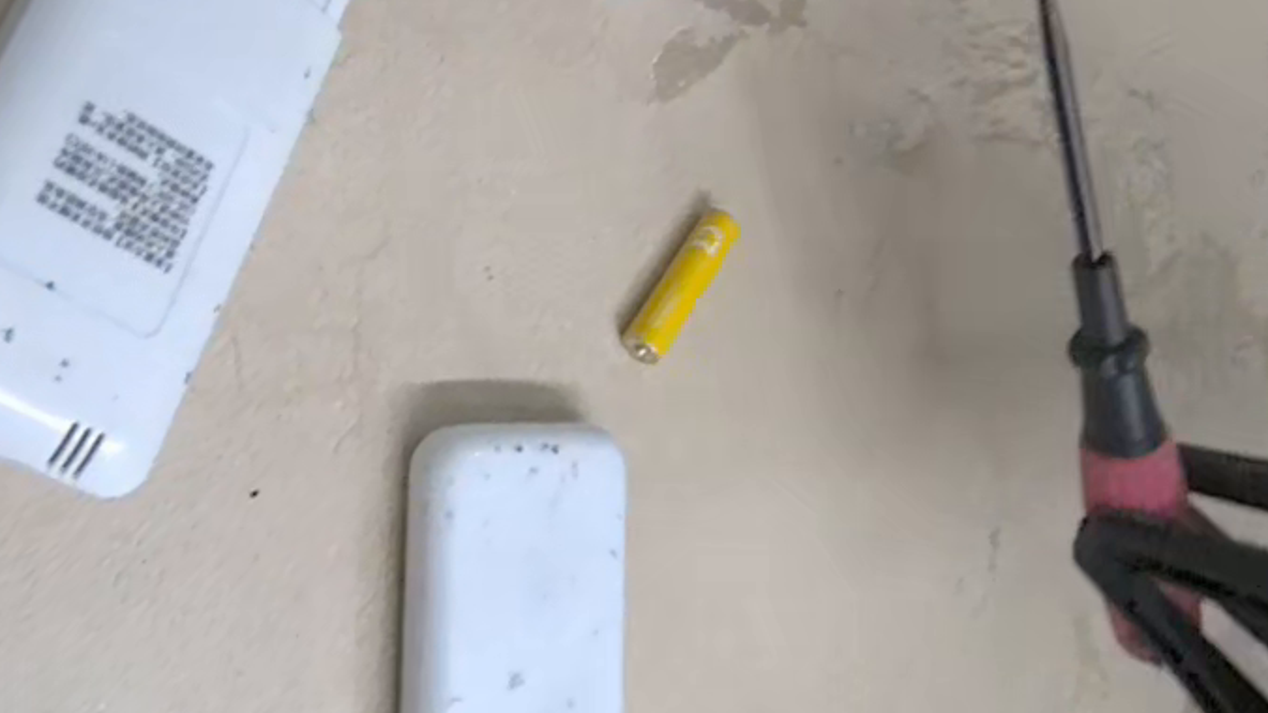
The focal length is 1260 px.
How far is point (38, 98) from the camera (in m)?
0.211
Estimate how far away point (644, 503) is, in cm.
31.3
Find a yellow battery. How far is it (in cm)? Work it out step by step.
Pixel: (704, 248)
Edge pixels: (635, 358), (727, 216)
Apparent size = sqrt((727 - 635)^2 + (358 - 216)^2) = 169 px
True size: about 4.3 cm
Distance from the camera = focal length * true size / apparent size = 1260 * 4.3 / 169 = 32.1 cm
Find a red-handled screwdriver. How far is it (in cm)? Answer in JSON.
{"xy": [1130, 443], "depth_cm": 27.7}
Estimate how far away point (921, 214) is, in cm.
39.0
